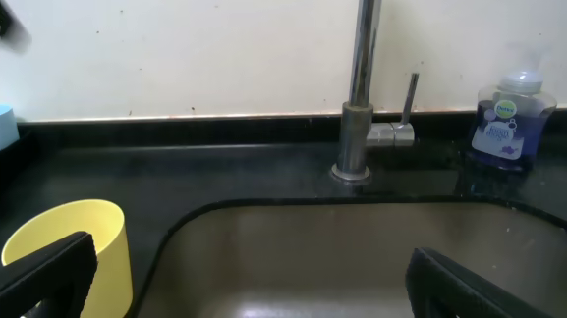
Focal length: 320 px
With y growing downward, would a filter keeping objects whose y is greater than the y of the faucet keep the yellow cup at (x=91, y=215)?
=> yes
Were the photo printed and hung upside down on a wall, which of the yellow cup or the faucet would be seen nearer the ceiling?
=> the yellow cup
Which way must the camera pan, right or left, for the yellow cup to leave the frame without ever passing the middle?
=> right
Turn the photo upside down with a half-turn. Is the faucet then to the right or left of the yellow cup?
=> left
Would the faucet need a longer hook than the yellow cup to pull it in to the camera?
=> yes
